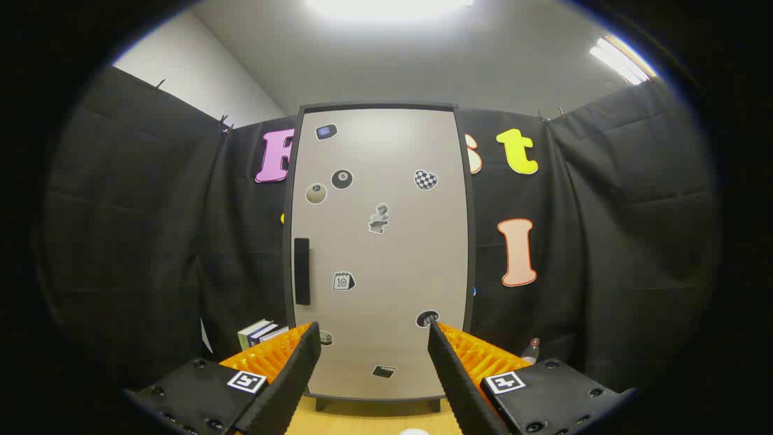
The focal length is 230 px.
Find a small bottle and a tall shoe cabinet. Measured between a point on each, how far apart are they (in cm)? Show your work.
Small bottle: at (531, 350), depth: about 67.8 cm
Tall shoe cabinet: at (382, 253), depth: about 44.6 cm
Gap in the image plane: about 79.4 cm
Depth gap = 67.8 - 44.6 = 23.2 cm
Distance = sqrt(gap in the image plane^2 + depth gap^2) = sqrt(79.4^2 + 23.2^2) = 82.7 cm
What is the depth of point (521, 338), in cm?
83.2
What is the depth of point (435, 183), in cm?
45.3
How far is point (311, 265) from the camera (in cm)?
44.6
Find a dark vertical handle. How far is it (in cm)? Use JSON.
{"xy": [302, 271], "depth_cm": 43.5}
